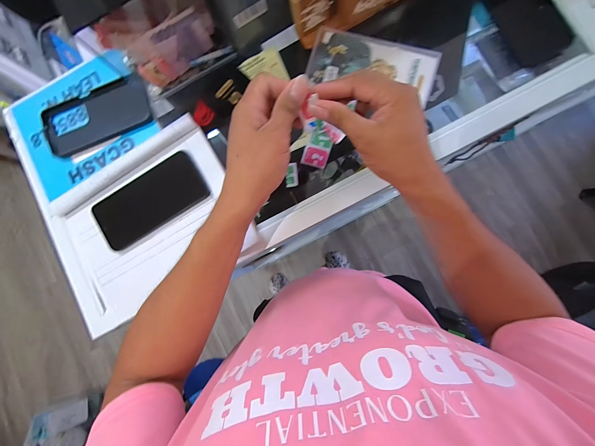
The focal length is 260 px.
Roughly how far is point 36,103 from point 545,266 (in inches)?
77.90

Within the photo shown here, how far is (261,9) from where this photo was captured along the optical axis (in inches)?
13.09

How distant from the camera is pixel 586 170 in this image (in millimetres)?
1228

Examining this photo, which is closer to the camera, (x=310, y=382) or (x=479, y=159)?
(x=310, y=382)

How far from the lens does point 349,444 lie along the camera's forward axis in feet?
0.51

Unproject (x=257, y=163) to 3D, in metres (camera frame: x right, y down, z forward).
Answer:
(-0.037, -0.056, 0.239)

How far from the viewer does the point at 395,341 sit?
0.21 metres

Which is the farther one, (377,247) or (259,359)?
(377,247)

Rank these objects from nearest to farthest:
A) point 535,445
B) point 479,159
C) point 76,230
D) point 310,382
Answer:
point 535,445 < point 310,382 < point 76,230 < point 479,159

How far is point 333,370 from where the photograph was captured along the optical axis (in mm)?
207

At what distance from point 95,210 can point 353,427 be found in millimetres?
426

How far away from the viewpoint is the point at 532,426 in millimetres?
154

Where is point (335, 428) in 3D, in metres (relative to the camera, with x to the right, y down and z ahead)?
(0.025, 0.133, 0.165)

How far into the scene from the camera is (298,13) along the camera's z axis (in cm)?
33.0

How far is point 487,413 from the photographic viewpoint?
16.1cm

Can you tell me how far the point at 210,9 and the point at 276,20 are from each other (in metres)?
0.10

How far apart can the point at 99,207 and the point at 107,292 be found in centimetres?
12.7

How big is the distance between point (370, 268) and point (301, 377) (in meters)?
1.23

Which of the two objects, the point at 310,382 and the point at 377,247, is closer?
the point at 310,382

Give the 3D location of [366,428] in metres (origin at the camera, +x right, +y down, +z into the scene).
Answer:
(0.043, 0.128, 0.159)

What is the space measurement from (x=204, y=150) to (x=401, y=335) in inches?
13.66

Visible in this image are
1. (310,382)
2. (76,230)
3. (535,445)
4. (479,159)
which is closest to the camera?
(535,445)

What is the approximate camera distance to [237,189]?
0.25 m
